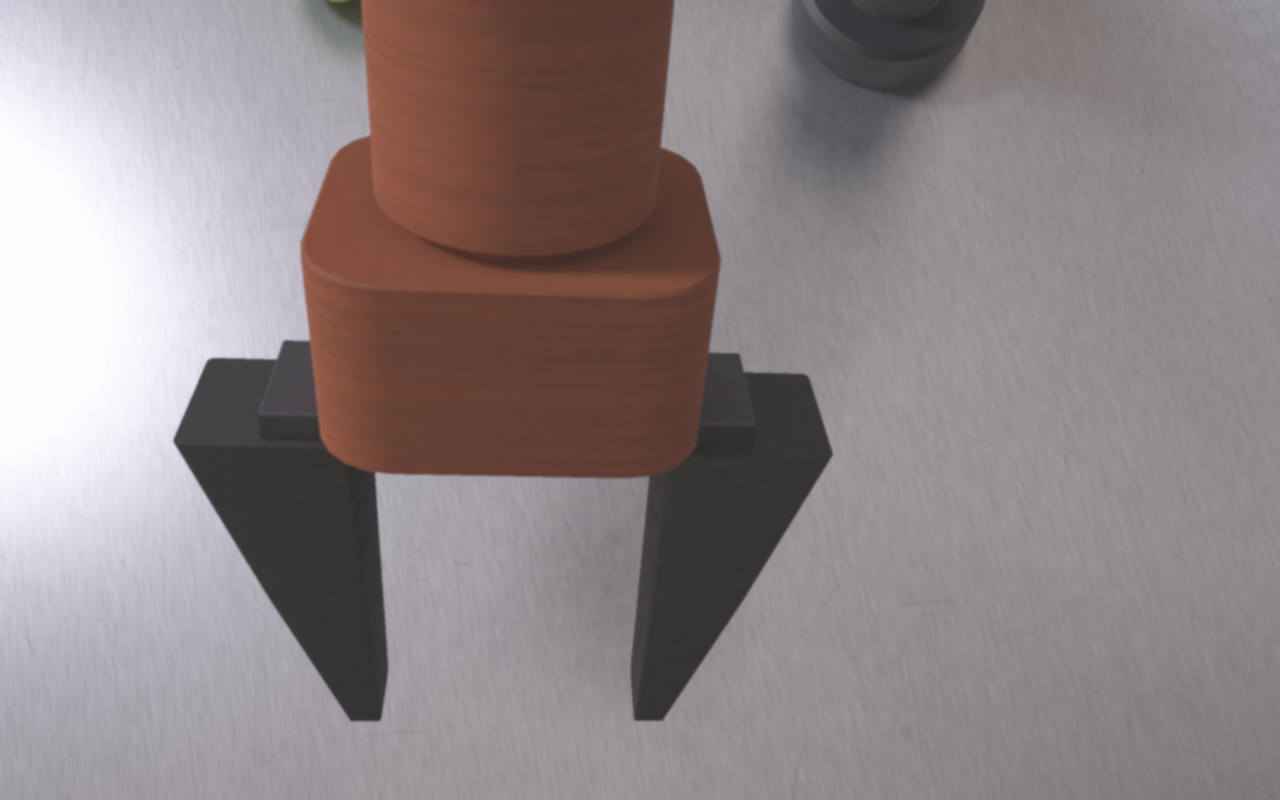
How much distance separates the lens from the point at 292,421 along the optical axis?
0.197 meters

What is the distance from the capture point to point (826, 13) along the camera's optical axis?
0.597 meters

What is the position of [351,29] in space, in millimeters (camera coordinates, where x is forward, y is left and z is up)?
(636, 161, 207)

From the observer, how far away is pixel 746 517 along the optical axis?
216mm

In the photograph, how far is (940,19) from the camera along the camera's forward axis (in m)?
0.596

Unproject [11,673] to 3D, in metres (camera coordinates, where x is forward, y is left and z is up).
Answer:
(0.558, 0.307, -0.134)

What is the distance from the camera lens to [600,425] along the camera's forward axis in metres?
0.181

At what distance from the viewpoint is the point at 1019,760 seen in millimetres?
545

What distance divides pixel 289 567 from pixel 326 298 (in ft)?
0.237

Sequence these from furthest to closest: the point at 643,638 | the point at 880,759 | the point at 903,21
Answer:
the point at 903,21 → the point at 880,759 → the point at 643,638

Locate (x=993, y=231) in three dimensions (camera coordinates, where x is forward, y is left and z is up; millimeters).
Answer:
(606, -188, 90)

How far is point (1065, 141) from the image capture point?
0.618m

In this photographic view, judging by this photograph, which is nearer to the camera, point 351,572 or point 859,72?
point 351,572

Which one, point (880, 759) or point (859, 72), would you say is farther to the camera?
point (859, 72)

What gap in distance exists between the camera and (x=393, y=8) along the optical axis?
153 millimetres

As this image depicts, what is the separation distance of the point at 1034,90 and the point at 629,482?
0.310 meters

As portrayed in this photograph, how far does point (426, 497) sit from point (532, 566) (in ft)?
0.211

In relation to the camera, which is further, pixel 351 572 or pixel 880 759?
pixel 880 759

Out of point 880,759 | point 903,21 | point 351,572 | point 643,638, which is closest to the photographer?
point 351,572

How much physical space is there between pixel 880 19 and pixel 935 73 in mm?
48

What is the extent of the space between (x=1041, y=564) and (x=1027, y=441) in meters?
0.062

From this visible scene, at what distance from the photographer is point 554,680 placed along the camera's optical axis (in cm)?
55.5

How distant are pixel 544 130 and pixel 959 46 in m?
0.510
